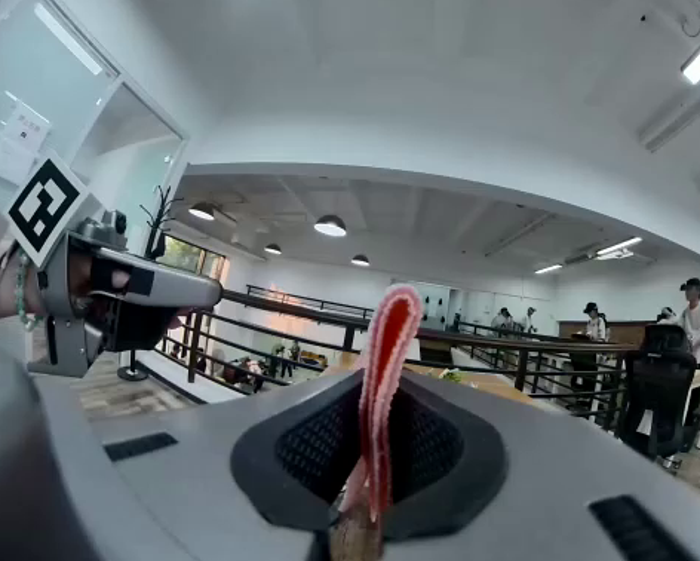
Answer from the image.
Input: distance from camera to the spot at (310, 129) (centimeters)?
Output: 170.7 centimeters
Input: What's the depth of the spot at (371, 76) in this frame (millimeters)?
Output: 1664 millimeters
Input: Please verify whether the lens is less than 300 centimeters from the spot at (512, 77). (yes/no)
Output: yes
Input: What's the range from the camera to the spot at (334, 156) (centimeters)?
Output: 160.7 centimeters
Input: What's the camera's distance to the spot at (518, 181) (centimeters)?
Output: 129.7 centimeters
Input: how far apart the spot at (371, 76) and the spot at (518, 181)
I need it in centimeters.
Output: 167.2 centimeters
